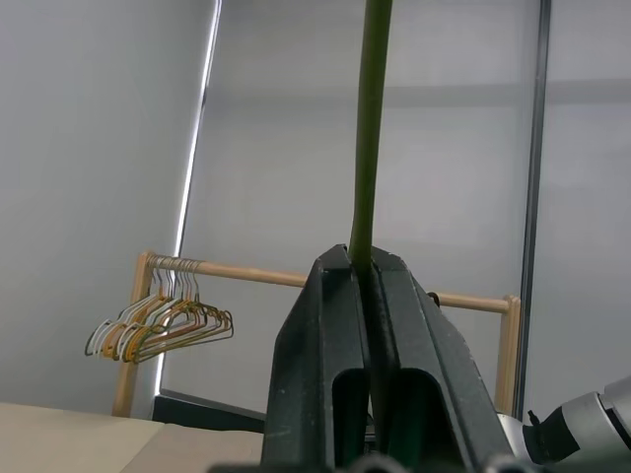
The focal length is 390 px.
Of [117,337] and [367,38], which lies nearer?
[367,38]

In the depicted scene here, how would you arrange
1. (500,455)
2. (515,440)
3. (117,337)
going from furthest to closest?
(117,337) > (515,440) > (500,455)

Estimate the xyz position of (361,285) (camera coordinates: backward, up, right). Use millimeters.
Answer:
(-80, -10, 10)

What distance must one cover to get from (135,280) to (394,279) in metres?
0.825

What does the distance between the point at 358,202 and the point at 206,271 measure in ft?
2.542

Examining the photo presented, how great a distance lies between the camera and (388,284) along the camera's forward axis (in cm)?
7.4

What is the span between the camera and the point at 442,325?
0.223 feet

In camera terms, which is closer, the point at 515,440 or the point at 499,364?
the point at 515,440

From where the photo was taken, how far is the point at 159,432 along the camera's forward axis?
69.7 cm

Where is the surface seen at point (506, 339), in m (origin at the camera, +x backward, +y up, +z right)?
(-0.728, -0.193, 0.365)

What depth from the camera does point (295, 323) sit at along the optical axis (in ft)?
0.235

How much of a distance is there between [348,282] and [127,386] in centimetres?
84.1

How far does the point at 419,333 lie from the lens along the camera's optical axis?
0.215 ft

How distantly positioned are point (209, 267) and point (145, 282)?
134 millimetres

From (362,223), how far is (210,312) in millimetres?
849

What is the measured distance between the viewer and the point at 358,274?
3.16 inches

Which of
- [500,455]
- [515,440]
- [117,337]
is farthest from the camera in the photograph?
[117,337]

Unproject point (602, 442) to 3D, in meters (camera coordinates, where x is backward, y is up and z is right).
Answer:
(-0.317, -0.171, 0.241)

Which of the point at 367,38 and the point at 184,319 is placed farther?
the point at 184,319

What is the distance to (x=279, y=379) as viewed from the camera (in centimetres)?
6.4

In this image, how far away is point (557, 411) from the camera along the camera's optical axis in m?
0.358

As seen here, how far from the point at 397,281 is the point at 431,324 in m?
0.011

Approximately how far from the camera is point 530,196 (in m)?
1.241
